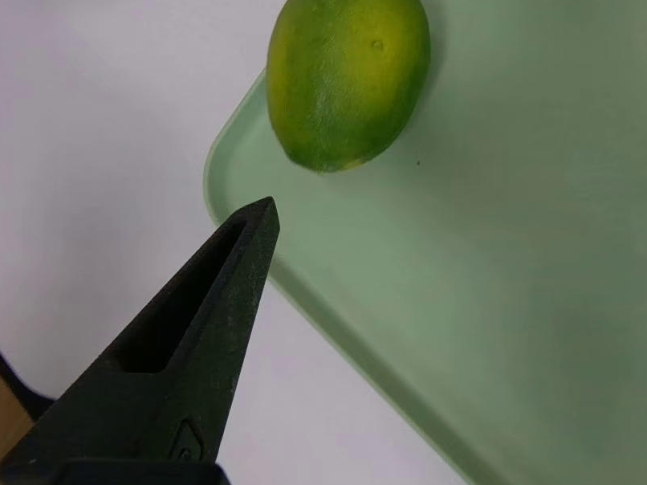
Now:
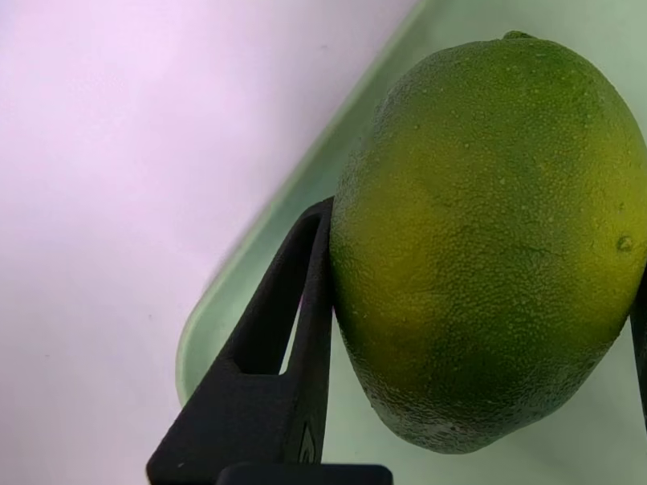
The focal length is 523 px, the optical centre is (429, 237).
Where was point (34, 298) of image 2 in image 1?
[137, 146]
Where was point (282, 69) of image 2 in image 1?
[282, 0]
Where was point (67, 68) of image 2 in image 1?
[167, 9]
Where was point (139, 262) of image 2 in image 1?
[195, 121]
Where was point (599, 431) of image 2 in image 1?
[453, 213]
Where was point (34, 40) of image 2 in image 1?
out of view
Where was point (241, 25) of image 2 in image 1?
out of view
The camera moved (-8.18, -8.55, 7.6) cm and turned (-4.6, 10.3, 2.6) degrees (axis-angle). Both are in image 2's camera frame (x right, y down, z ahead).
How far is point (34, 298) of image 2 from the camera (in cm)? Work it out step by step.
Same point in image 1: (137, 146)
Lens distortion: small
With the camera's turn undone = (137, 146) rotated by (4.6, -10.3, -2.6) degrees = (-15, 105)
Disparity in y = 105 − 298 = -193 px
Pixels from centre = 105 − 237 = -132 px
Depth = (focal length × move down − pixels from centre × move ahead) ÷ disparity = (523 × (-8.55) − (-132) × 7.6) ÷ (-193) = (-4471.65 − (-1003.2)) ÷ (-193) = -3468.45 ÷ (-193) = 18.0 cm
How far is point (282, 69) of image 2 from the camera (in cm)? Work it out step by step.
Same point in image 1: (282, 0)
Lens distortion: small
With the camera's turn undone = (282, 0) rotated by (4.6, -10.3, -2.6) degrees = (152, -63)
Disparity in y = -63 − 69 = -132 px
Pixels from centre = -63 − 237 = -300 px
Depth = (focal length × move down − pixels from centre × move ahead) ÷ disparity = (523 × (-8.55) − (-300) × 7.6) ÷ (-132) = (-4471.65 − (-2280)) ÷ (-132) = -2191.65 ÷ (-132) = 16.6 cm
